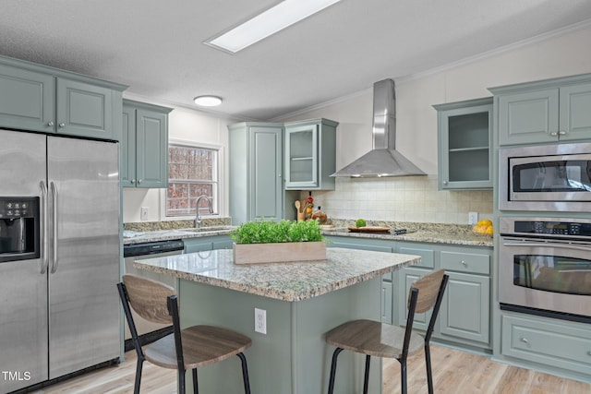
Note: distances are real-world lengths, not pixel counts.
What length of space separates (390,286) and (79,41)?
3.21 meters

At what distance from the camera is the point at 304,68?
12.8ft

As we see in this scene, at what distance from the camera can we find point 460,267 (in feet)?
11.2

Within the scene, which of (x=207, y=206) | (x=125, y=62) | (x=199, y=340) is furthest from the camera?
(x=207, y=206)

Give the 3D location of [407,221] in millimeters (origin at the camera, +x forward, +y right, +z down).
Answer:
(4426, 1220, 271)

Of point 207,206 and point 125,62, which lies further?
point 207,206

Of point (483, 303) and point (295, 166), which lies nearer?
point (483, 303)

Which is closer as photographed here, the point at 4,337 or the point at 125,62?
the point at 4,337

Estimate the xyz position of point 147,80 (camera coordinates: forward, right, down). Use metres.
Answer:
(3.72, -1.35, -1.06)

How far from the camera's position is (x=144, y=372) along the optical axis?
2951 mm

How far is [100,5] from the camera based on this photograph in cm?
248

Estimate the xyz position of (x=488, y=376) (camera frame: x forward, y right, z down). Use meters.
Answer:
(2.94, 1.39, 1.29)

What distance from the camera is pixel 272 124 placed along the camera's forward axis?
4926mm

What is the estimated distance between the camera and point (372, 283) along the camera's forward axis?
7.61ft

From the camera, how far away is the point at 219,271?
187cm

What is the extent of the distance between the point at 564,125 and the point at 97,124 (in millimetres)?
3364

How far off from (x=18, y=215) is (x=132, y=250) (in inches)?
35.2

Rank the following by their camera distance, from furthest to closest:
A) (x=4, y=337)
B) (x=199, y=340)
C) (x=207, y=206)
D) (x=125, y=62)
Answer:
1. (x=207, y=206)
2. (x=125, y=62)
3. (x=4, y=337)
4. (x=199, y=340)

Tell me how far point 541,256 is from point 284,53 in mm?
2589

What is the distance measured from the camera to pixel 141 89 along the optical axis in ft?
12.9

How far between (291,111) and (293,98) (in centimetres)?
52

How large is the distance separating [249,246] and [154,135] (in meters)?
2.19

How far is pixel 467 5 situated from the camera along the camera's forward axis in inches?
119
